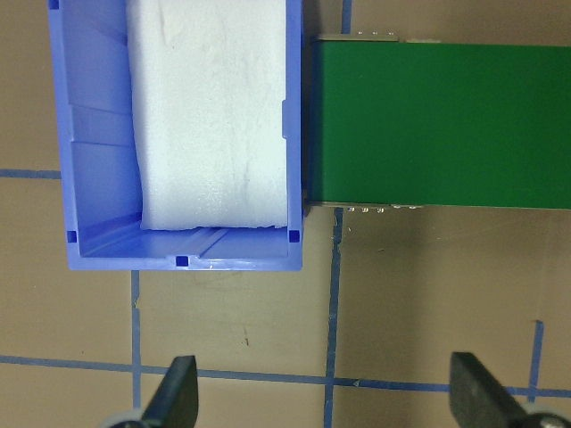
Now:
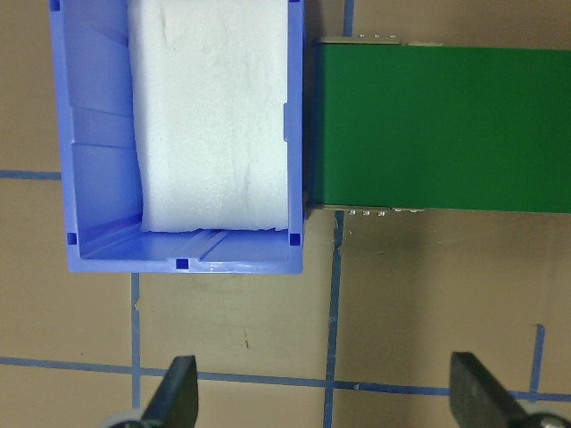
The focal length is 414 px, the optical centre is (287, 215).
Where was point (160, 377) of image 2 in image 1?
[160, 376]
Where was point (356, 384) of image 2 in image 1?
[356, 381]
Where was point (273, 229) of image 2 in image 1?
[272, 227]
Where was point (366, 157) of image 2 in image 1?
[364, 154]
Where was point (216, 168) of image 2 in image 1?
[215, 166]
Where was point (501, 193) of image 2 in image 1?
[500, 190]
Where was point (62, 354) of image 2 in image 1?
[62, 352]
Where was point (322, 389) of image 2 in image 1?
[322, 386]
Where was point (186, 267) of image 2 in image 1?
[186, 264]
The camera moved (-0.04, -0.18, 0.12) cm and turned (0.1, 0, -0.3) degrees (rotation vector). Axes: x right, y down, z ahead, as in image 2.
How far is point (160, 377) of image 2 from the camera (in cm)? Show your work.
Match in image 1: (160, 376)
Lens distortion: small
Corrected for the turn = (160, 376) rotated by (-0.1, 0, 0.3) degrees = (159, 376)
Parallax in x = 159 - 160 = -1 px, too small to triangulate
Depth: about 51.4 cm
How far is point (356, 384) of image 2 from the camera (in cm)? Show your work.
Match in image 1: (356, 381)
Lens distortion: small
Corrected for the turn = (356, 381) rotated by (-0.1, 0, 0.3) degrees = (355, 382)
Parallax in y = 382 - 384 = -2 px, too small to triangulate
Depth: about 49.9 cm
